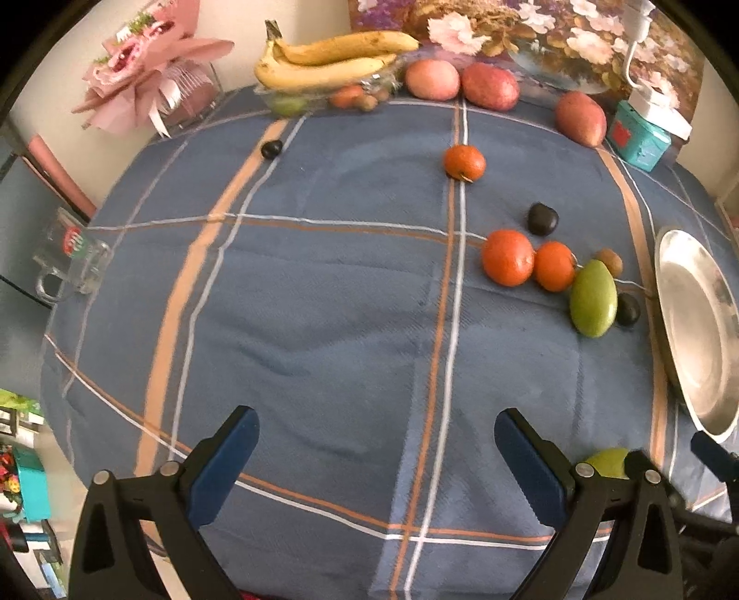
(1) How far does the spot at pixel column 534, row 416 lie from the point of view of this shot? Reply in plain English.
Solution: From where the picture was taken, the spot at pixel column 534, row 416 is about 159 millimetres away.
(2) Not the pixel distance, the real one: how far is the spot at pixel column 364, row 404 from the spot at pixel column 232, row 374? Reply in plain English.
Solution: Going straight from the spot at pixel column 364, row 404 to the spot at pixel column 232, row 374 covers 100 millimetres.
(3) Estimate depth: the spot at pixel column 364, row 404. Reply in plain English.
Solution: The distance between the lens and the spot at pixel column 364, row 404 is 173 millimetres.
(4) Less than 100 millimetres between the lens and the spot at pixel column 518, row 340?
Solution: No
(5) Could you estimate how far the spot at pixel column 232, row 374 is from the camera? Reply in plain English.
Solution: Measured from the camera, the spot at pixel column 232, row 374 is 188 millimetres away.
